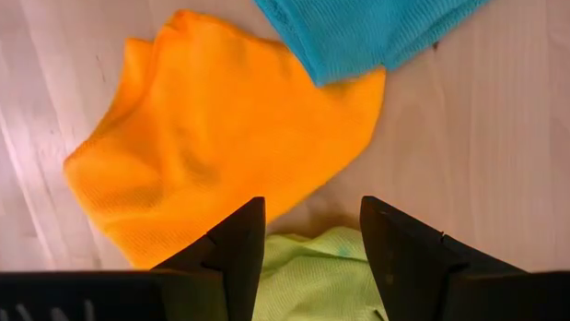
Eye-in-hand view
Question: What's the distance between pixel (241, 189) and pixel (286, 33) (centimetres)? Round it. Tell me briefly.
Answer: I get 10 centimeters.

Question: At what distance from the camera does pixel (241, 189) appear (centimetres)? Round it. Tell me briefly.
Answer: 20 centimeters or so.

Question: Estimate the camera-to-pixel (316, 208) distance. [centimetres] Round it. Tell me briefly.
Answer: It's roughly 21 centimeters from the lens.

